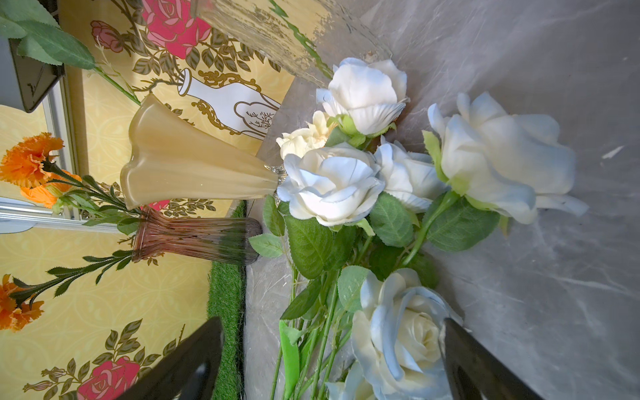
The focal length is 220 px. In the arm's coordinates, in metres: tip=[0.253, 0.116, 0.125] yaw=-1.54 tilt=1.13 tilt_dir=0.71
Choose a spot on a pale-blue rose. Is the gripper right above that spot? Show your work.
Pale-blue rose: pixel (402, 332)
Going straight down, the gripper lands at: (463, 309)
Gap right in the picture ≈ -0.020 m
Gap up in the picture ≈ -0.012 m
Picture right, in the arm's axes = (cos(yaw), sin(yaw)) = (cos(-1.54), sin(-1.54)) = (0.031, -1.000)
Picture up, in the arm's axes = (-sin(yaw), cos(yaw)) = (1.000, 0.031)
Move = gap right · picture right + gap up · picture up = -0.020 · (0.031, -1.000) + (-0.012) · (1.000, 0.031) = (-0.013, 0.020) m
New position = tip + move = (0.253, 0.116) + (-0.013, 0.020) = (0.240, 0.136) m
Distance to move = √((-0.013)² + 0.020²) = 0.024 m
Lined up (within 0.02 m)? 0.024 ≥ 0.02, so no
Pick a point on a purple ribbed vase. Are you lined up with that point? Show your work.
Purple ribbed vase: pixel (198, 239)
Going straight down, the gripper lands at: (463, 309)
Gap right in the picture ≈ -0.421 m
Gap up in the picture ≈ 0.088 m
Picture right, in the arm's axes = (cos(yaw), sin(yaw)) = (cos(-1.54), sin(-1.54)) = (0.031, -1.000)
Picture up, in the arm's axes = (-sin(yaw), cos(yaw)) = (1.000, 0.031)
Move = gap right · picture right + gap up · picture up = -0.421 · (0.031, -1.000) + 0.088 · (1.000, 0.031) = (0.075, 0.424) m
New position = tip + move = (0.253, 0.116) + (0.075, 0.424) = (0.328, 0.540) m
Distance to move = √(0.075² + 0.424²) = 0.431 m
Lined up (within 0.02 m)? 0.431 ≥ 0.02, so no
